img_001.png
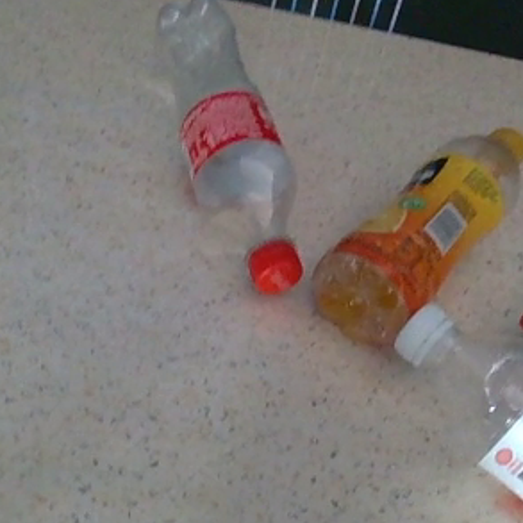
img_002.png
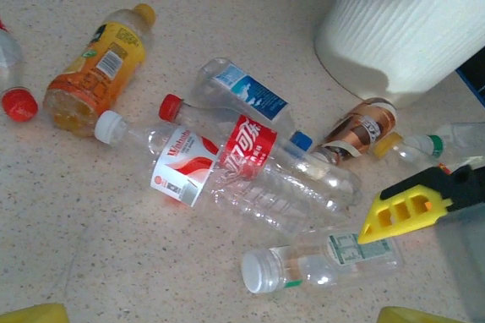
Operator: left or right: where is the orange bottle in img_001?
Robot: Right.
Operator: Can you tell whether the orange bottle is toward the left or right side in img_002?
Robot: Left.
